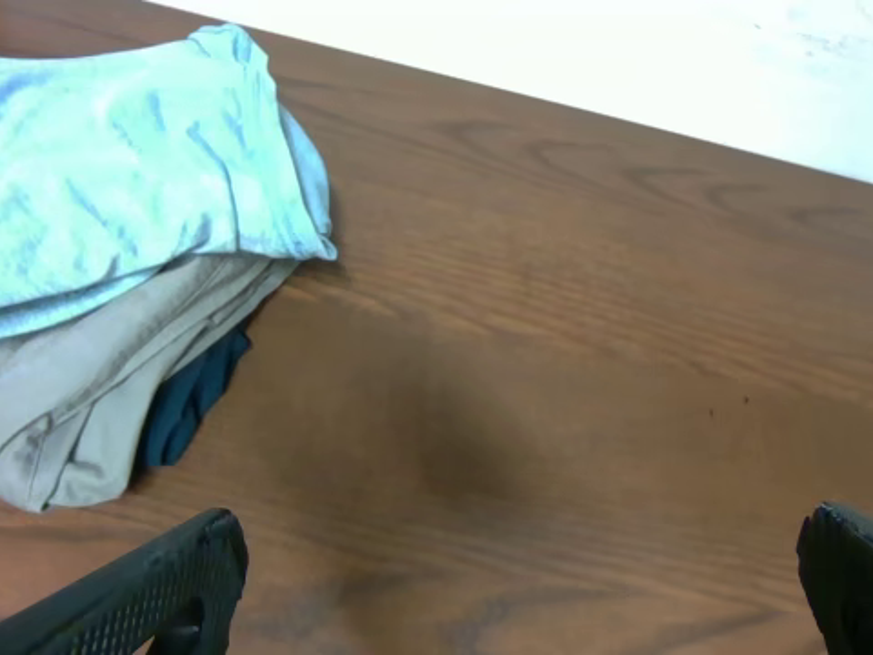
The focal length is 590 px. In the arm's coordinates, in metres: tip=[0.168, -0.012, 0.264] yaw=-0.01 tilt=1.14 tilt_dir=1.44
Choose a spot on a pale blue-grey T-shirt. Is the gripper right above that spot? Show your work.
Pale blue-grey T-shirt: at (95, 164)
Spot straight below the gripper: below the image
Gap right in the image: about -0.200 m
Gap up in the image: about 0.229 m
Image right, in the arm's axes = (cos(yaw), sin(yaw)) = (cos(-0.01), sin(-0.01)) = (1.000, -0.010)
Image up, in the arm's axes = (-sin(yaw), cos(yaw)) = (0.010, 1.000)
Move = gap right * image right + gap up * image up = -0.200 * (1.000, -0.010) + 0.229 * (0.010, 1.000) = (-0.198, 0.231) m
New position = tip + move = (0.168, -0.012) + (-0.198, 0.231) = (-0.030, 0.219) m
Distance to move = sqrt((-0.198)^2 + 0.231^2) = 0.304 m
Lined up (within 0.02 m)? 0.304 >= 0.02, so no
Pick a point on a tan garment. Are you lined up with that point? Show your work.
Tan garment: at (73, 393)
Spot straight below the gripper: below the image
Gap right in the image: about -0.188 m
Gap up in the image: about 0.129 m
Image right, in the arm's axes = (cos(yaw), sin(yaw)) = (cos(-0.01), sin(-0.01)) = (1.000, -0.010)
Image up, in the arm's axes = (-sin(yaw), cos(yaw)) = (0.010, 1.000)
Move = gap right * image right + gap up * image up = -0.188 * (1.000, -0.010) + 0.129 * (0.010, 1.000) = (-0.187, 0.131) m
New position = tip + move = (0.168, -0.012) + (-0.187, 0.131) = (-0.019, 0.119) m
Distance to move = sqrt((-0.187)^2 + 0.131^2) = 0.228 m
Lined up (within 0.02 m)? 0.228 >= 0.02, so no
